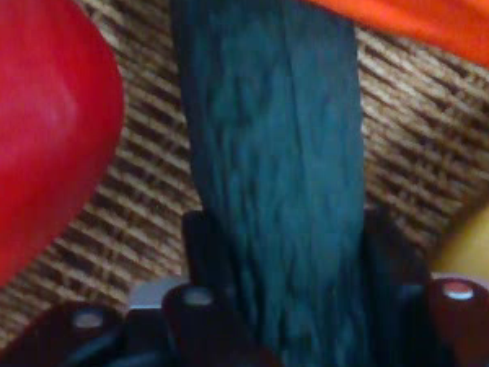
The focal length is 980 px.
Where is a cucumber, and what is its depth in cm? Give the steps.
Location: (276, 155)
Edge pixels: (198, 187), (364, 164)
Size in the image = sqrt((364 - 198)^2 + (187 - 164)^2) = 168 px
Actual size ≈ 3.1 cm
Distance = focal length * actual size / size in the image = 980 * 3.1 / 168 = 18.1 cm
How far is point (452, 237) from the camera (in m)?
0.220
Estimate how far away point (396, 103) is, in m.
0.257
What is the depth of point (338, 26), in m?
0.180
